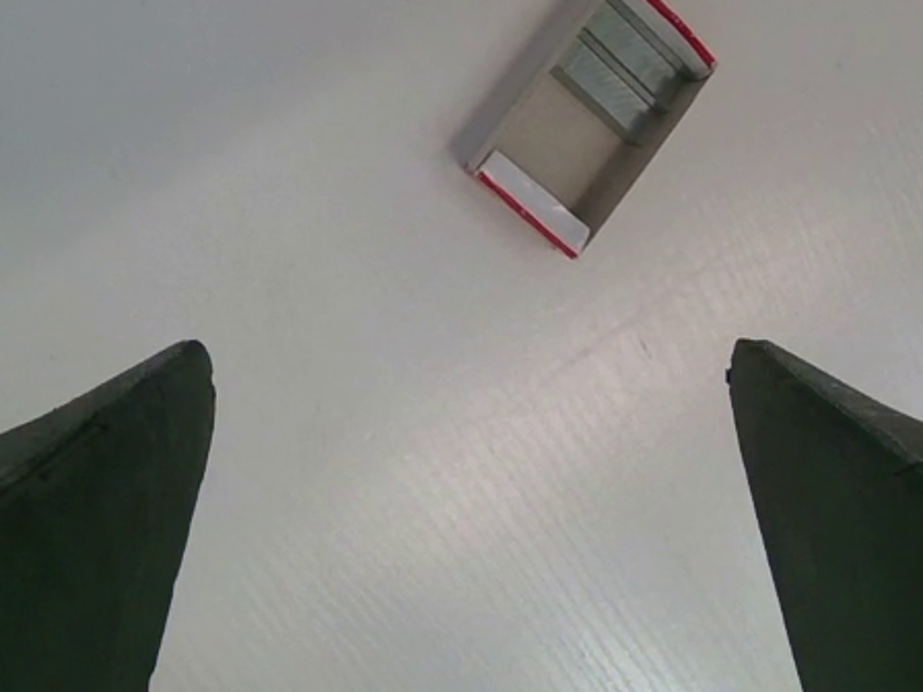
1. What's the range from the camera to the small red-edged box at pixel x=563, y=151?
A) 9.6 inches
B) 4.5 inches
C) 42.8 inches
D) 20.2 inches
A) 9.6 inches
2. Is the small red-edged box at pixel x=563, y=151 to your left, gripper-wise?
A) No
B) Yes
A) No
